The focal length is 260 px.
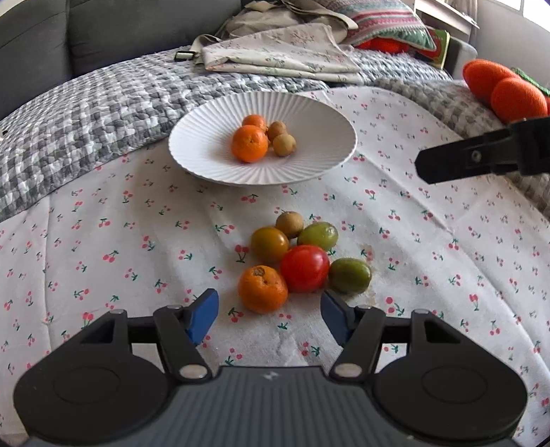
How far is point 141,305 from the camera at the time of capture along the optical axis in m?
0.19

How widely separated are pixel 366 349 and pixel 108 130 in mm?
385

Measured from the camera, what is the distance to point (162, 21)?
558mm

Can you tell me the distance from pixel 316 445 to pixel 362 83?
55.0 cm

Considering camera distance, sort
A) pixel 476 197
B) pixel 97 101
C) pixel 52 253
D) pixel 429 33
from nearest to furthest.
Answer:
pixel 52 253 → pixel 476 197 → pixel 97 101 → pixel 429 33

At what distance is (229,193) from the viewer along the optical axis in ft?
0.88

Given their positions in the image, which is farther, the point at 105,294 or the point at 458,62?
the point at 458,62

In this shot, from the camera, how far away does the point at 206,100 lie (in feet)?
1.16

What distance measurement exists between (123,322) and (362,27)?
744 mm

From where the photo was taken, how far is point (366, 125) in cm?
37.4

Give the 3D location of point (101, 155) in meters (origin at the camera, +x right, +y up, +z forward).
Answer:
(-0.235, 0.095, 0.292)

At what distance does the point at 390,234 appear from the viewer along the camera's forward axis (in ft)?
0.78

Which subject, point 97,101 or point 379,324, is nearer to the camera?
point 379,324

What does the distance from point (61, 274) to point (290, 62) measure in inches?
18.67

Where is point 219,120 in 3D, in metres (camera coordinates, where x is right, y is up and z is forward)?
(-0.074, 0.139, 0.330)

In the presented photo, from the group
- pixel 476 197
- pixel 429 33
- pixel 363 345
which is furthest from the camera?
pixel 429 33

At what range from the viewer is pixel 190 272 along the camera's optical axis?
0.680ft

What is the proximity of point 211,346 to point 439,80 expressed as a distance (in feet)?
2.16

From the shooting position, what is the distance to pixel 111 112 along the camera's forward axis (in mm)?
303

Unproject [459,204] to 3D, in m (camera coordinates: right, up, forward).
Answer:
(0.231, 0.026, 0.270)

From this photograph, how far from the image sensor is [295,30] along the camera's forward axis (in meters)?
0.49

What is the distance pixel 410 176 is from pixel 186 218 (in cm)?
27.2

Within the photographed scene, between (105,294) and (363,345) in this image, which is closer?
(363,345)
